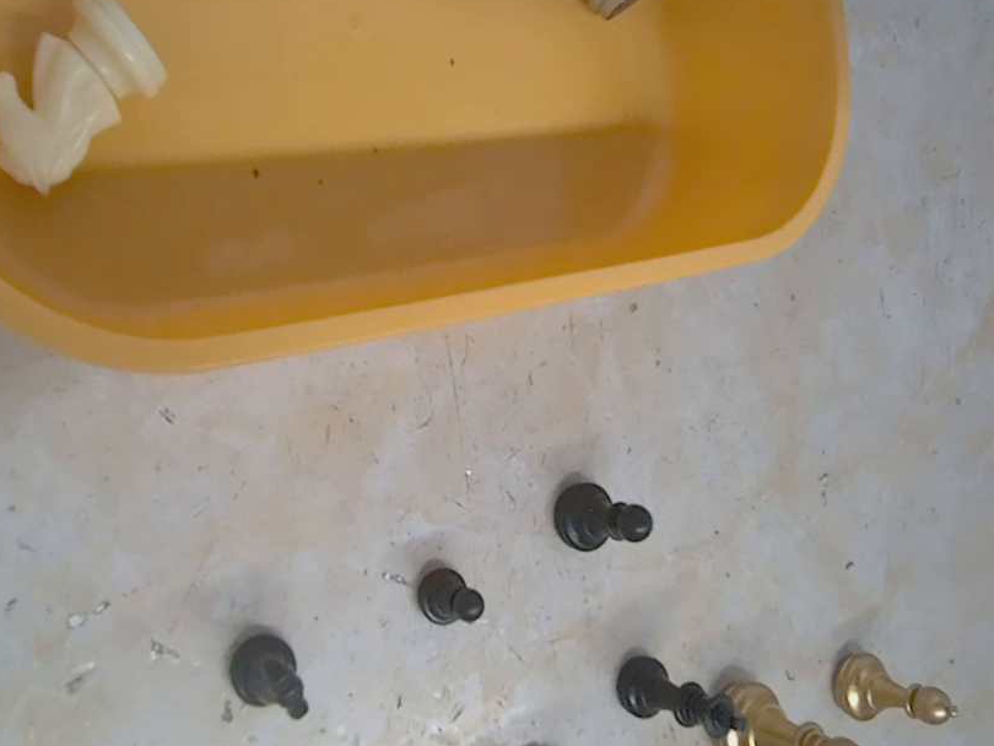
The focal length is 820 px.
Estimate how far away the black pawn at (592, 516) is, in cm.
26.2
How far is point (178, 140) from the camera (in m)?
0.209
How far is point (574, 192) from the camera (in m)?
0.265
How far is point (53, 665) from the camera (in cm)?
19.8
